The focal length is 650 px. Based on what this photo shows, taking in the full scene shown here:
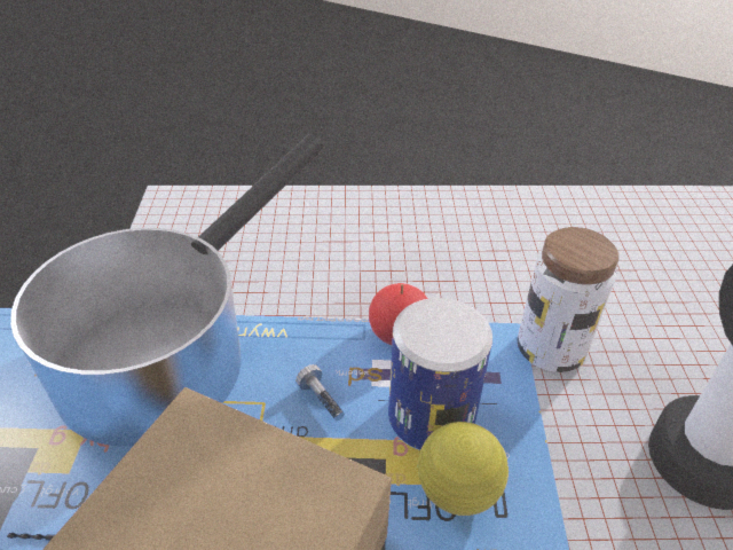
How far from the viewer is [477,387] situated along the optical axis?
0.484 metres

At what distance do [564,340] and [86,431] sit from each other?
40.3cm

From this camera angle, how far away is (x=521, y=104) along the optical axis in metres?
2.645

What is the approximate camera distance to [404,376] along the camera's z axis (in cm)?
47.9

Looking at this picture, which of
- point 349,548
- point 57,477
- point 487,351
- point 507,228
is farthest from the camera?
point 507,228

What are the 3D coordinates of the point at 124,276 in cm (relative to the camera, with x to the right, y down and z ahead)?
(-22.9, 0.2, 61.4)

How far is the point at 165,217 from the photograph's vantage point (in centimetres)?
75.8

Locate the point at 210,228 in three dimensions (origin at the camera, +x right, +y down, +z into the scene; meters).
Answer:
(-0.141, -0.042, 0.585)

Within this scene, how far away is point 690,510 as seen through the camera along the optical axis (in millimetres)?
493

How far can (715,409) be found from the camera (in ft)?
1.521

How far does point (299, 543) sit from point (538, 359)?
0.949 ft

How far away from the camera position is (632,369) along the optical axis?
596 millimetres

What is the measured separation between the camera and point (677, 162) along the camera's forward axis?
233.5 centimetres

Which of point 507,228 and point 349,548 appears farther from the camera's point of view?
point 507,228

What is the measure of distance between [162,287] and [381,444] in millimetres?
266

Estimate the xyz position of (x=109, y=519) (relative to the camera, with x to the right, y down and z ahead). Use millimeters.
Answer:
(-157, 149, 395)

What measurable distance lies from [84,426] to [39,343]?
0.086m

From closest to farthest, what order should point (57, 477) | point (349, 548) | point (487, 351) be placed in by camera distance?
point (349, 548) → point (487, 351) → point (57, 477)

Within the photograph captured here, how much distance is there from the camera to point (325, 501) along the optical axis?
406mm

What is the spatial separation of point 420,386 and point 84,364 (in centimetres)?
31.6

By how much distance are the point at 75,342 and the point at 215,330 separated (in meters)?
0.182
